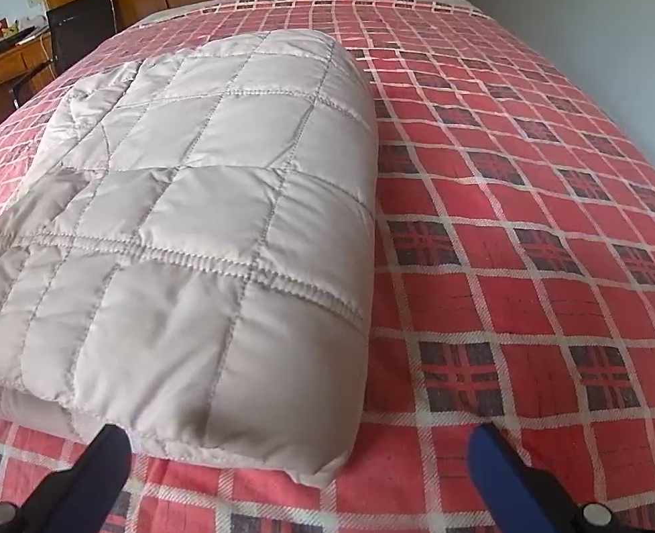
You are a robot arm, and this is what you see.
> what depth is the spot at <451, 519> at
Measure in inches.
about 5.9 in
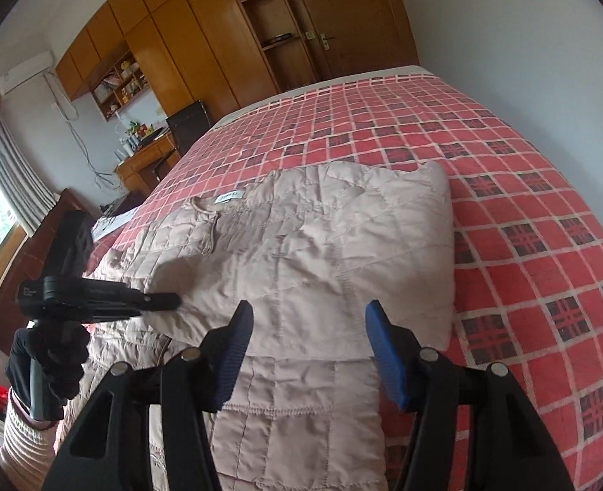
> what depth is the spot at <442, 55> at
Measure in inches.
about 50.5 in
